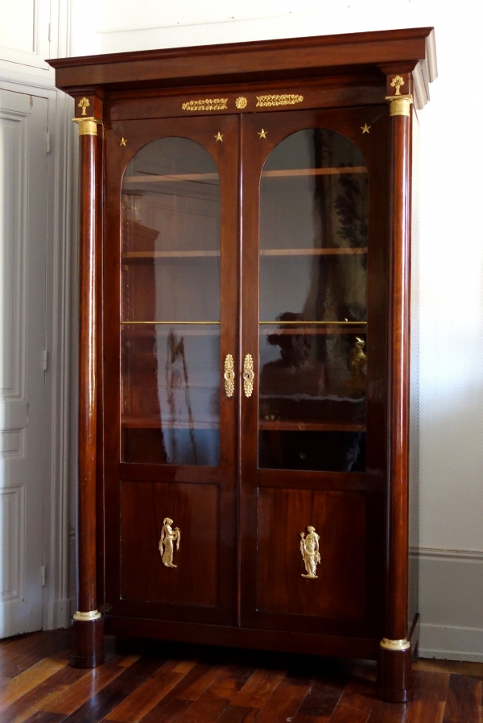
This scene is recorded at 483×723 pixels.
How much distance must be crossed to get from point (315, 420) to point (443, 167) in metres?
1.12

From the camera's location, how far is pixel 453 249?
2.91 m

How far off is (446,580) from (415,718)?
683 mm

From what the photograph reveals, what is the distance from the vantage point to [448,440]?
2916 millimetres

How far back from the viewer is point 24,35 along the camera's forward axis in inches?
121

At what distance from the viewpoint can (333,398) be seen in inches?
102

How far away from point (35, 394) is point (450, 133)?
6.40ft

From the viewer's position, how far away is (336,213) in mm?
2598

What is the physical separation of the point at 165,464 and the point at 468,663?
1.35 meters

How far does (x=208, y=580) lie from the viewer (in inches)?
106

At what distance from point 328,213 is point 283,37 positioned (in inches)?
37.4

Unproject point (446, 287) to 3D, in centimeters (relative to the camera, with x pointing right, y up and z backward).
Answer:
(79, 28, -292)

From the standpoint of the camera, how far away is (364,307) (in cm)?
256

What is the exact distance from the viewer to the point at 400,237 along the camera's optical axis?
95.9 inches

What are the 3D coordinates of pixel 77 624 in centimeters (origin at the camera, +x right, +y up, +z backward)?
(-59, -94, -271)

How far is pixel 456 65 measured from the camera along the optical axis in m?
2.89

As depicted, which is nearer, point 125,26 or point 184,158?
point 184,158

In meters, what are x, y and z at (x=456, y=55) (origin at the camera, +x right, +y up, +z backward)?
(0.82, 1.17, -2.89)

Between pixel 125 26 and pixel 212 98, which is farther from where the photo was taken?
pixel 125 26

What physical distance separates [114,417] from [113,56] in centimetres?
127
